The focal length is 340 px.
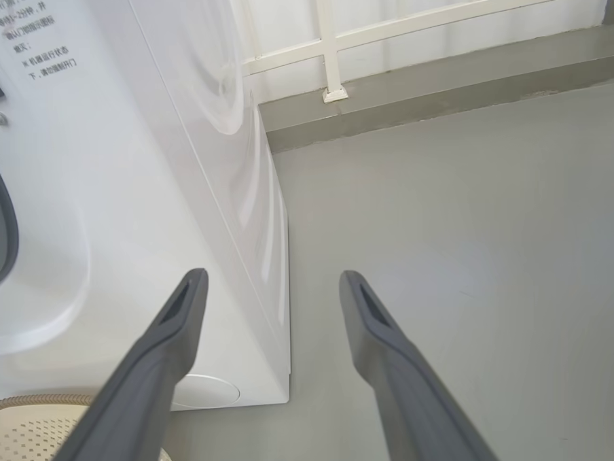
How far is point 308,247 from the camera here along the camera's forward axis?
646 millimetres

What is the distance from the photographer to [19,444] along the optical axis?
379mm

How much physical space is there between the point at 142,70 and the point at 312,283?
456 millimetres

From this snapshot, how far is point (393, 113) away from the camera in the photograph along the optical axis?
905 mm

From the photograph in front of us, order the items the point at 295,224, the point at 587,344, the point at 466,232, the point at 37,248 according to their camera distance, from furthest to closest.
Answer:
the point at 295,224 → the point at 466,232 → the point at 587,344 → the point at 37,248

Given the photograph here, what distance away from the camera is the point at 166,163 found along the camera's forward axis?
19.0 centimetres

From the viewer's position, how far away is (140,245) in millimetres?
227

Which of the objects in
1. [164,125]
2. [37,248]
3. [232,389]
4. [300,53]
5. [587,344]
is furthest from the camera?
[300,53]

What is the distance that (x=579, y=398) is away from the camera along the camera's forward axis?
39.5 cm

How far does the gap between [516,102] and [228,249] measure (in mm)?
948

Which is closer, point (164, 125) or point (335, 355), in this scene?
point (164, 125)

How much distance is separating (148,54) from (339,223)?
53.5cm

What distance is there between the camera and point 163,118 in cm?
19.2

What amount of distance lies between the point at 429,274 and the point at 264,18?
69.2cm

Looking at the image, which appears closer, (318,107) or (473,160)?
(473,160)

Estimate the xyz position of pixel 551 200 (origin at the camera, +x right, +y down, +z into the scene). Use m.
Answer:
(0.427, -0.054, 0.634)

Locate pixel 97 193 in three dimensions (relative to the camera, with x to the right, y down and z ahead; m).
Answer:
(-0.134, -0.024, 0.197)

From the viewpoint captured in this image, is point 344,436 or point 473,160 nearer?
point 344,436

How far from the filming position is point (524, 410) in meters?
0.40

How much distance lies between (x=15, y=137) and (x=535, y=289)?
614 millimetres

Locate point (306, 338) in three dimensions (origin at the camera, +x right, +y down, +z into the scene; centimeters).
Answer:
(-0.2, 16.1, 50.0)

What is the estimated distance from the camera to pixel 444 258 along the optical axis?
0.58 metres

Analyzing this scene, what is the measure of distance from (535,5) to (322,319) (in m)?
1.01
